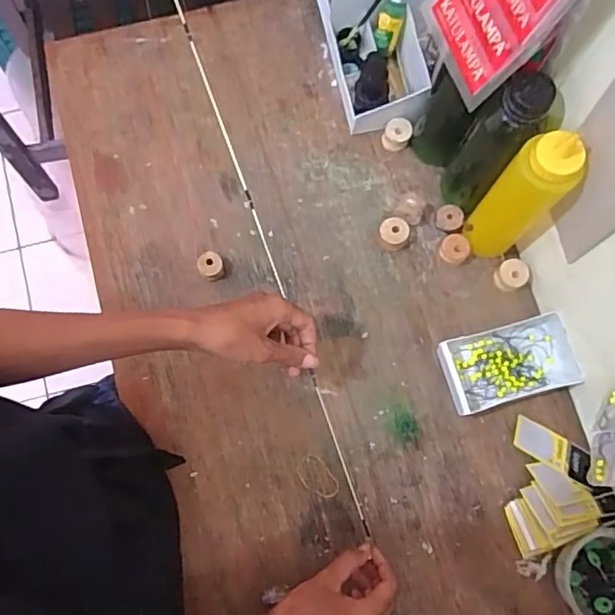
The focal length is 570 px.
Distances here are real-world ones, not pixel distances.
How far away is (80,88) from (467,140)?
0.478m

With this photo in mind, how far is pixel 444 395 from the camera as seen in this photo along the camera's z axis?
0.649 m

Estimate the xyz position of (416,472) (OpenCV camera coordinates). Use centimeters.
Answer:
(11.9, 18.4, 62.5)

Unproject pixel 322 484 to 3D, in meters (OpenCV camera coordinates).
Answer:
(0.016, 0.196, 0.615)

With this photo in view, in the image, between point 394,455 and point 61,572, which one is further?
point 394,455

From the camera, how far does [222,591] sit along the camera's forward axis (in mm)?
575

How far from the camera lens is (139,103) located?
73.2 centimetres

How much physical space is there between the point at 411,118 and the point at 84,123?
0.403 metres

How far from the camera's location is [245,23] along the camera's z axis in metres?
0.772

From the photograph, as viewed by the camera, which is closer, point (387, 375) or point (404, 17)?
point (387, 375)

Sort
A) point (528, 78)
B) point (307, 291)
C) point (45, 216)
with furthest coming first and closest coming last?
point (45, 216) > point (307, 291) > point (528, 78)

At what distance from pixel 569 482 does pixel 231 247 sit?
1.490 feet

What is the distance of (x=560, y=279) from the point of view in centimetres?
64.8

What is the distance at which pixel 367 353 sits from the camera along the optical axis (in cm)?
66.1

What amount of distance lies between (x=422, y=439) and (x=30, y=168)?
2.991 feet

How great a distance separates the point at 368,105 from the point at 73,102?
36.7 cm

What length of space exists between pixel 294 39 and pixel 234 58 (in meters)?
0.083

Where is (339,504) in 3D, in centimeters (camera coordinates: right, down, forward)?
(3.4, 21.7, 61.2)

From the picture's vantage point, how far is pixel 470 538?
0.611 metres

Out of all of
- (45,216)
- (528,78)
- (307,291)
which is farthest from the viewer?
(45,216)

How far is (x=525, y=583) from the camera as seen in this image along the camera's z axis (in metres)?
0.598

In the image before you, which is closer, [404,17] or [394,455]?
[394,455]

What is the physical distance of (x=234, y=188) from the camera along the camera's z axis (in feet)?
2.324
